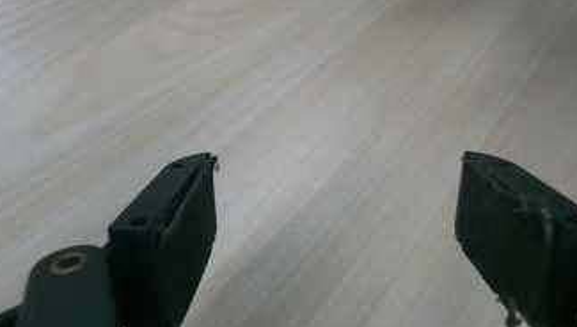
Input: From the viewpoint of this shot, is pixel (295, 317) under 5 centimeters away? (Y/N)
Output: N
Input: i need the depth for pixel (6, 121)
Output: Approx. 14.8 centimeters
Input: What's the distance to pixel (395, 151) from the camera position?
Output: Approx. 16.2 centimeters
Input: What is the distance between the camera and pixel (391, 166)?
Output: Approx. 15.8 centimeters
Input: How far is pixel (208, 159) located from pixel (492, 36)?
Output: Approx. 18.8 centimeters
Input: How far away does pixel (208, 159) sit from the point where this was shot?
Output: Approx. 9.8 centimeters
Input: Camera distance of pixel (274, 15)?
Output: Approx. 19.5 centimeters
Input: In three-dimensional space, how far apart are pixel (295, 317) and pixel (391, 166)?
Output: Approx. 7.1 centimeters
